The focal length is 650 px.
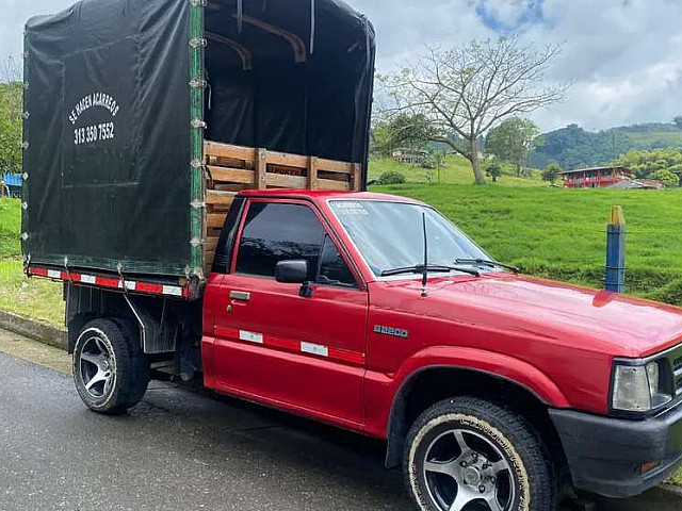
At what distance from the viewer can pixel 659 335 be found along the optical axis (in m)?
3.16

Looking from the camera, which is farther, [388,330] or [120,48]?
[120,48]

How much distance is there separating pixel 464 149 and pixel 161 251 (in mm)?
26260

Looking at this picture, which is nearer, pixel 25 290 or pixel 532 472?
pixel 532 472

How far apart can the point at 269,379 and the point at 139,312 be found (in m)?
1.57

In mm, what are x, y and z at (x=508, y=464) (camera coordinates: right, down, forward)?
(811, 1012, 3126)

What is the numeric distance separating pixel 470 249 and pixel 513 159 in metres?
37.6

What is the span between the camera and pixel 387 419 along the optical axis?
11.7 ft

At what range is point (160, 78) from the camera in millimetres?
4792

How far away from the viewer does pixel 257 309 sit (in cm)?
421

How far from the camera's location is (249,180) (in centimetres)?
521

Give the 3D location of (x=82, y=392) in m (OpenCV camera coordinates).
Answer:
(-2.17, 1.15, 5.42)

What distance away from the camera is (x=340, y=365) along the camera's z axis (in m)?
3.78

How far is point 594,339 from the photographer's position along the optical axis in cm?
297

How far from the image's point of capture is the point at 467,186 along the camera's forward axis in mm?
23390

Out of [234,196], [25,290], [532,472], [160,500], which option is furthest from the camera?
[25,290]

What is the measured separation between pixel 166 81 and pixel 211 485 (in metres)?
2.86

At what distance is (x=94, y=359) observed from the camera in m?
5.42

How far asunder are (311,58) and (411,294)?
3321 millimetres

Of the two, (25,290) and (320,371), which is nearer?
(320,371)

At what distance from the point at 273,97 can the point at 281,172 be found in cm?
108

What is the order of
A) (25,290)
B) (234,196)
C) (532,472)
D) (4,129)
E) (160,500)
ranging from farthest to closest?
(4,129), (25,290), (234,196), (160,500), (532,472)

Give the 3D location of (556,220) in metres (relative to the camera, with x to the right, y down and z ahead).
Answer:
(4.67, -0.75, 14.02)
